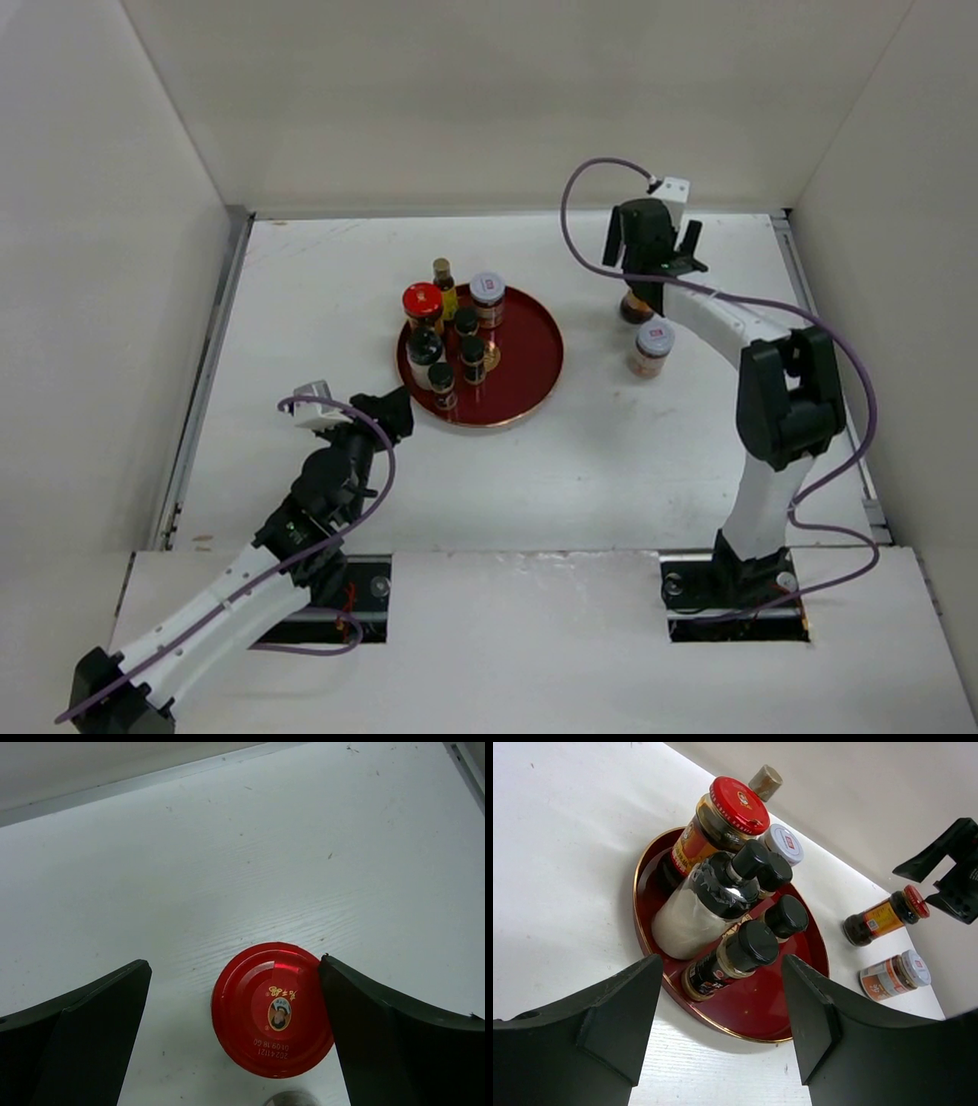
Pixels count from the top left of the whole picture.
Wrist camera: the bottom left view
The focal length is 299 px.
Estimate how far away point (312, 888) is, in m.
0.309
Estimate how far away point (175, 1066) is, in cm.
26.6
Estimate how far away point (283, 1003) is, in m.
0.146
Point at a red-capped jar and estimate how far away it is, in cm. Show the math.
Location: (273, 1009)
Opposite edges: (257, 944), (281, 1077)
Size in pixels = √((281 - 257)² + (1077 - 944)²) = 135 px
Actual size ≈ 6.5 cm
Distance = focal length · actual size / size in pixels = 299 · 6.5 / 135 = 14.4 cm
